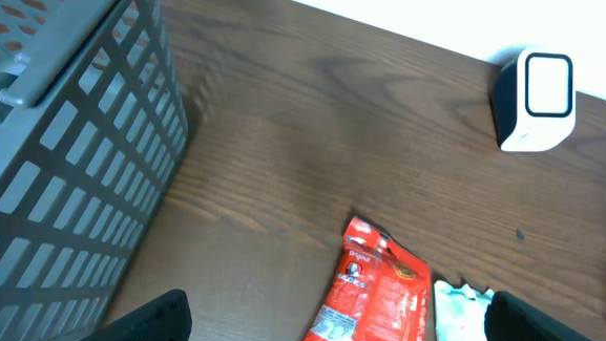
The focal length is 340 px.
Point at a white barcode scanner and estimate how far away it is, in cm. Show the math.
Location: (535, 90)
Edge pixels: (533, 48), (533, 151)
Size in the image = 151 - 48 = 103 px
Real size ≈ 14.1 cm
Depth = focal length * real size / size in the image = 340 * 14.1 / 103 = 46.5 cm
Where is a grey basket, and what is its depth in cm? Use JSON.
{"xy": [93, 126], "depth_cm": 20.8}
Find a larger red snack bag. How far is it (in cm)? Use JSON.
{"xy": [364, 339], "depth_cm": 36.2}
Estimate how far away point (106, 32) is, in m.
0.182
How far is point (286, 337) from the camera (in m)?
0.381
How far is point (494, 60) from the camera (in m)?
0.543
